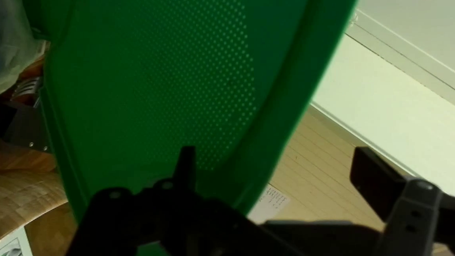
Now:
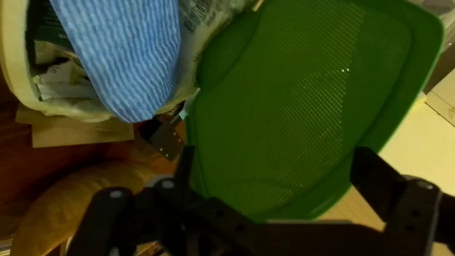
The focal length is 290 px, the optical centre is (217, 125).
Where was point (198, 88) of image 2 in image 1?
[45, 41]
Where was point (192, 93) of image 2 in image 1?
[39, 51]
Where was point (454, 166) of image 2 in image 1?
[352, 73]
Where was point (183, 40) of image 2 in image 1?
out of view
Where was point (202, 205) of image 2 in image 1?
on the gripper
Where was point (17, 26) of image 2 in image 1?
out of view
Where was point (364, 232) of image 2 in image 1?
on the gripper
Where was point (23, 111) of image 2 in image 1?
out of view
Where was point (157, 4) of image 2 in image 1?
out of view
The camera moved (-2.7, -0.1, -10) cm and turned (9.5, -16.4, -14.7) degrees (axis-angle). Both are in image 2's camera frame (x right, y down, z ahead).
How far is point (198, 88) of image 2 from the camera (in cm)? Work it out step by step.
In image 1: (45, 41)
Lens distortion: small
With the camera's turn undone = (45, 41) rotated by (-9.5, 16.4, 14.7) degrees = (163, 72)
Disparity in x = 163 - 198 = -35 px
Pixels from centre = 163 - 217 = -54 px
Depth = (focal length × move right - pixels from centre × move ahead) / disparity = (290 × (-2.7) - (-54) × (-10)) / (-35) = (-783 - 540) / (-35) = -1323 / (-35) = 37.8 cm
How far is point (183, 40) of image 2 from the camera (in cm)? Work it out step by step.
In image 1: out of view, so can't triangulate
Estimated depth ≈ 32.7 cm
